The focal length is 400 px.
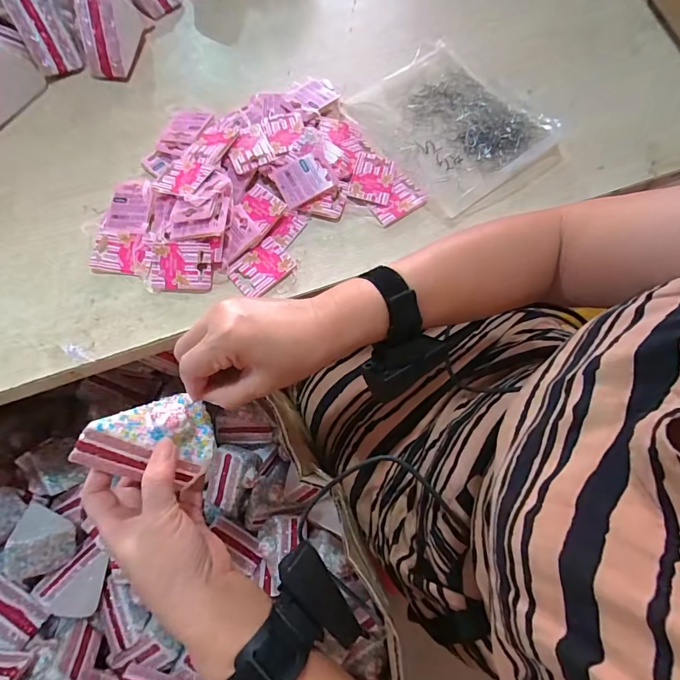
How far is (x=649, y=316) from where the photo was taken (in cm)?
23.0

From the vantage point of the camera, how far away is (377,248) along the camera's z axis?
1.374 feet

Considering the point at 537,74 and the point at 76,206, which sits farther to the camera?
the point at 537,74

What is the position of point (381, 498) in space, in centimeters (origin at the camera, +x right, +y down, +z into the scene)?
(4.5, 17.5, 43.9)

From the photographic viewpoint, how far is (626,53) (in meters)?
0.53

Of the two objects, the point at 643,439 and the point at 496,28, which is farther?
the point at 496,28

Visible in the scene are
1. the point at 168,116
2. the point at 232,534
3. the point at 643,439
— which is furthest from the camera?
the point at 232,534

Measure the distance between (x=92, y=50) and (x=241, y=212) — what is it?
0.31 metres

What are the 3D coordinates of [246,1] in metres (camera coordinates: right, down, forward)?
(-0.127, -0.462, 0.543)

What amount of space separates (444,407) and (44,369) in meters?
0.41

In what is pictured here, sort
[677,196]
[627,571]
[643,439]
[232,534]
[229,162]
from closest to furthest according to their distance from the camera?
[627,571]
[643,439]
[677,196]
[229,162]
[232,534]

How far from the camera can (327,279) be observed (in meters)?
0.41

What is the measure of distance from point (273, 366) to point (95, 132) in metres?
0.42

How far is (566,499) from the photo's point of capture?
209 millimetres

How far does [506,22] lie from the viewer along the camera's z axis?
52.9 cm

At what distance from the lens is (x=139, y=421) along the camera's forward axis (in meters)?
0.29

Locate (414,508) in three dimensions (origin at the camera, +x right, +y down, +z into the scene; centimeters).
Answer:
(8.0, 18.0, 42.4)

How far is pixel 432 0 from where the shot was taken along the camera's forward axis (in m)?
0.54

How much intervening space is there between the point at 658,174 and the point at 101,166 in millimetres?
634

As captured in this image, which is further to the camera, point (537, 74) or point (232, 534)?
point (232, 534)

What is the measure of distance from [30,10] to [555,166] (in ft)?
2.09

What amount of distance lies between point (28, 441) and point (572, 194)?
32.50 inches

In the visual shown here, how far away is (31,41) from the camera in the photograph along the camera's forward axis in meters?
0.48
